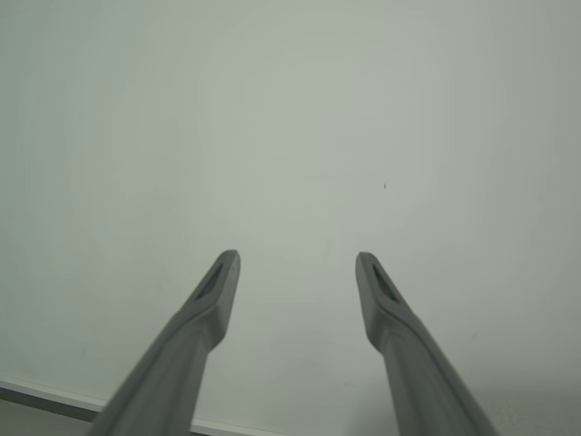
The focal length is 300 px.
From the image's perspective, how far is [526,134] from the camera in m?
0.423

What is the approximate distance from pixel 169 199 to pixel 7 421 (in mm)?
696

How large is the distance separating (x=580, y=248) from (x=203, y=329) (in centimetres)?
59.5

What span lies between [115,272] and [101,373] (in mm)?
258

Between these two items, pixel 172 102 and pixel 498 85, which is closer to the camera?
pixel 498 85

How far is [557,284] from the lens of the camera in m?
0.445

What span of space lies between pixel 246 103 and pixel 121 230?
13.33 inches

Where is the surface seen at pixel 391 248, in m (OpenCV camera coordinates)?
(0.170, 0.051, 0.488)

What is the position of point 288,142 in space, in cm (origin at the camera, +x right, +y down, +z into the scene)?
(-0.4, -12.3, 49.4)

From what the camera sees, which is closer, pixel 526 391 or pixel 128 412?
pixel 128 412

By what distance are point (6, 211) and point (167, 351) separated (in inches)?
31.20

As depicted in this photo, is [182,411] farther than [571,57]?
No

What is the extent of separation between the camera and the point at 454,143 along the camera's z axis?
446mm

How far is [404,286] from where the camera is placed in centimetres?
49.2

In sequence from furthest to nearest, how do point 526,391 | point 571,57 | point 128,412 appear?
point 526,391 → point 571,57 → point 128,412

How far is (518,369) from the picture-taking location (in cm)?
47.6

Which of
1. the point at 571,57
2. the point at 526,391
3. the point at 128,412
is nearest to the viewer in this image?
the point at 128,412

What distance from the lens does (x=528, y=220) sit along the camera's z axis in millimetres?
441

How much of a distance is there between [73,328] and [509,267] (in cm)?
87.2

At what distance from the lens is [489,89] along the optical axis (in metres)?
0.425

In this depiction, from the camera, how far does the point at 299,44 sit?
46.8cm

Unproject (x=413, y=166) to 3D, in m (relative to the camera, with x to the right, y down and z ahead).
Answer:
(0.192, -0.080, 0.463)

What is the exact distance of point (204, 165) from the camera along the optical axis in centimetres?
52.6
